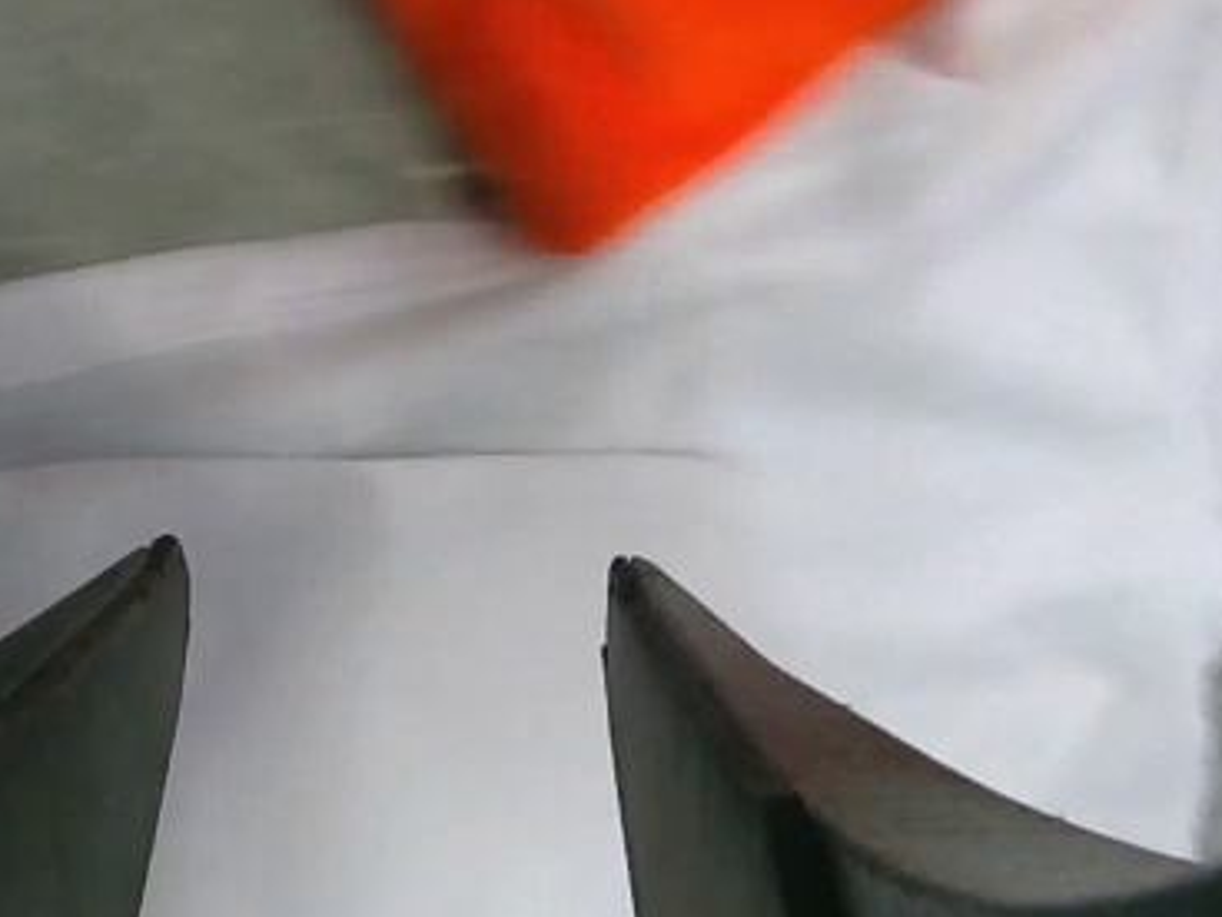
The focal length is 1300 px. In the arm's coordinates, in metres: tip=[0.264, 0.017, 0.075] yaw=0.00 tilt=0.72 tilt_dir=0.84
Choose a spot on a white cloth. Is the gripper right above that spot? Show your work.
White cloth: pixel (984, 387)
Going straight down, the gripper lands at: (201, 413)
Gap right in the image ≈ 0.178 m
Gap up in the image ≈ -0.023 m
Image right, in the arm's axes = (cos(yaw), sin(yaw)) = (cos(0.00), sin(0.00)) = (1.000, 0.000)
Image up, in the arm's axes = (-sin(yaw), cos(yaw)) = (0.000, 1.000)
Move = gap right · image right + gap up · image up = 0.178 · (1.000, 0.000) + (-0.023) · (0.000, 1.000) = (0.178, -0.023) m
New position = tip + move = (0.264, 0.017) + (0.178, -0.023) = (0.442, -0.006) m
Length of the move = √(0.178² + (-0.023)²) = 0.179 m
Lined up (within 0.02 m)? 0.179 ≥ 0.02, so no
